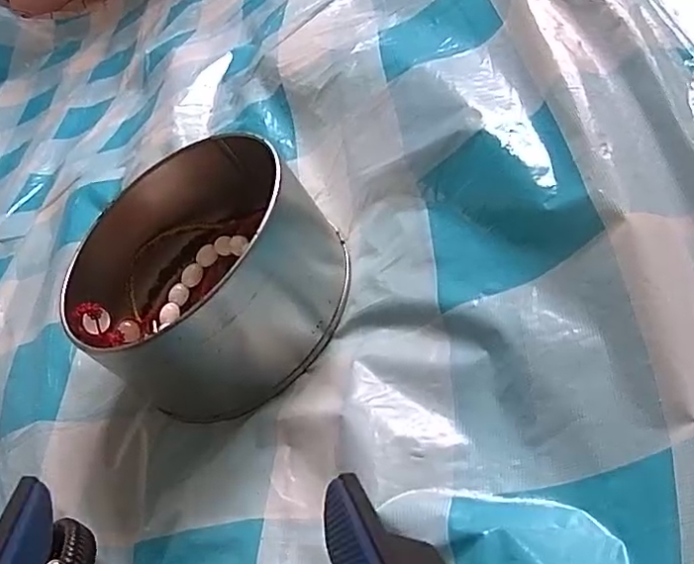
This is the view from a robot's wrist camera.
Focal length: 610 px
**Question:** Tell me the distance from the camera to pixel (x=201, y=349).
**Answer:** 18.1 cm.

**Question:** Find the depth of pixel (x=419, y=154).
**Answer:** 21.3 cm.

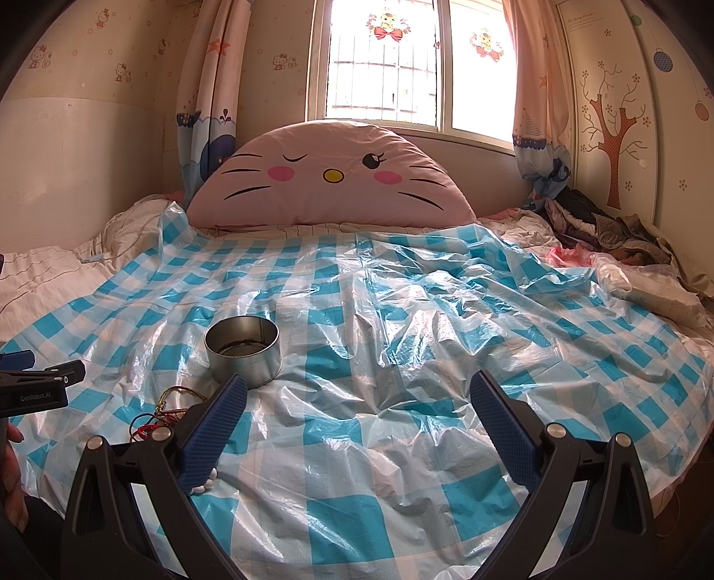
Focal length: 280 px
**Question:** Tell me the distance from the camera to pixel (x=371, y=246).
**Answer:** 79.9 cm.

**Question:** Find the depth of pixel (x=565, y=411).
**Answer:** 19.5 cm.

